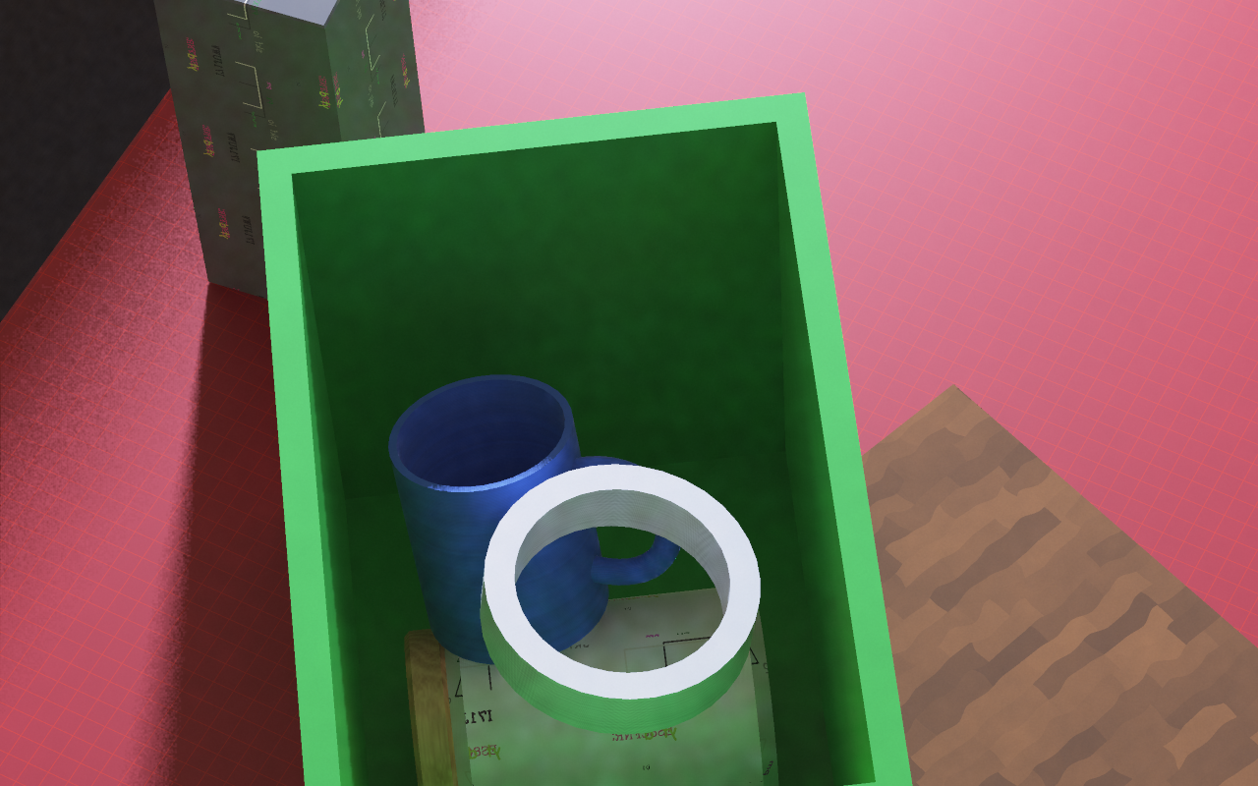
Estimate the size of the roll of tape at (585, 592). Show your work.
Actual size ≈ 9.7 cm
Endpoints: (484, 571), (754, 627)
Apparent size = √((754 − 484)² + (627 − 571)²) = 276 px
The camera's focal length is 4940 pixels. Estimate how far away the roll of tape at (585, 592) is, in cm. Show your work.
Distance from the camera = focal length × actual size ÷ apparent size = 4940 × 9.7 ÷ 276 = 173.6 cm
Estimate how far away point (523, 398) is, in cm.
181.1
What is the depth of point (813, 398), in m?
1.747
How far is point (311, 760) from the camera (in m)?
1.646
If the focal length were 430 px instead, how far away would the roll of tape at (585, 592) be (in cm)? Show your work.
Distance from the camera = focal length × actual size ÷ apparent size = 430 × 9.7 ÷ 276 = 15.1 cm
